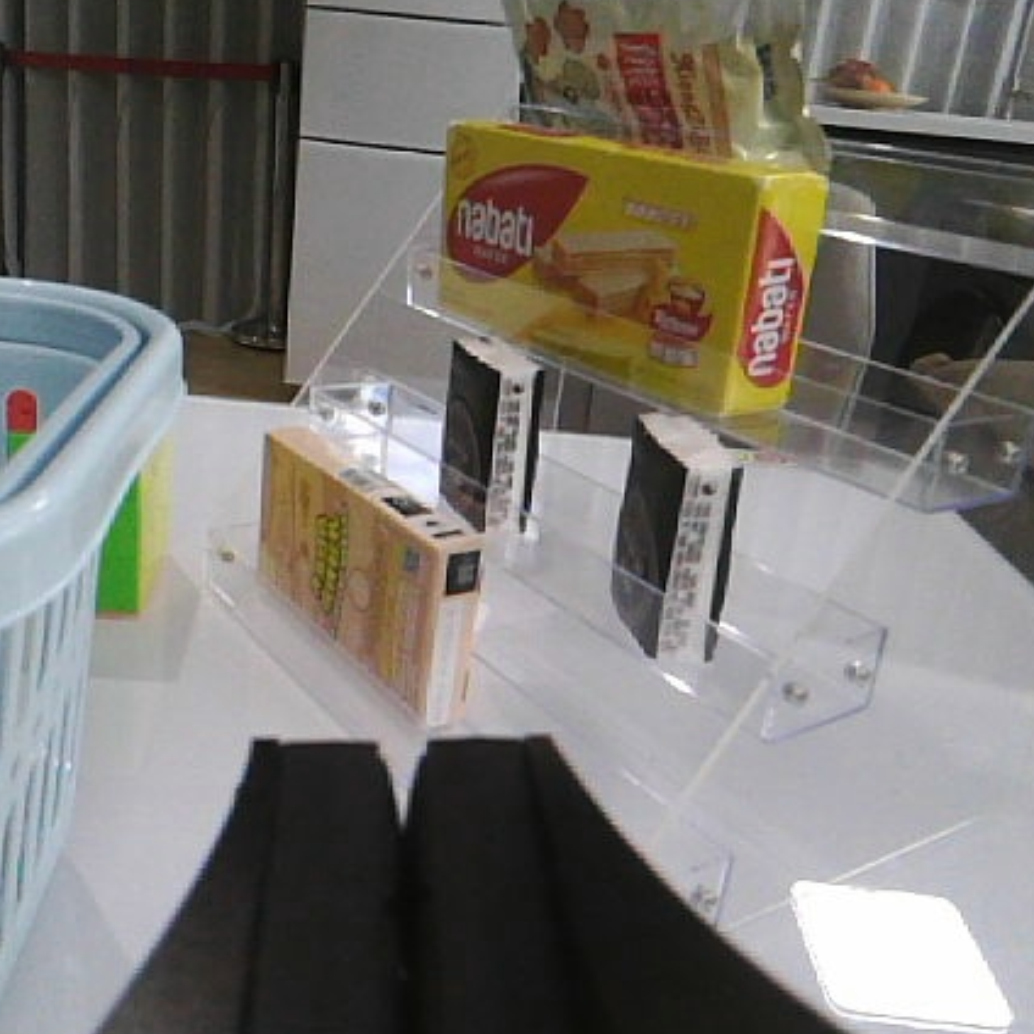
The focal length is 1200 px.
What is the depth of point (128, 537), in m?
0.567
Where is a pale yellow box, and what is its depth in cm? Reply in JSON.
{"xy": [635, 262], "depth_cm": 48.3}
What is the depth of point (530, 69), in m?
0.578
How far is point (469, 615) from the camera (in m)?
0.487
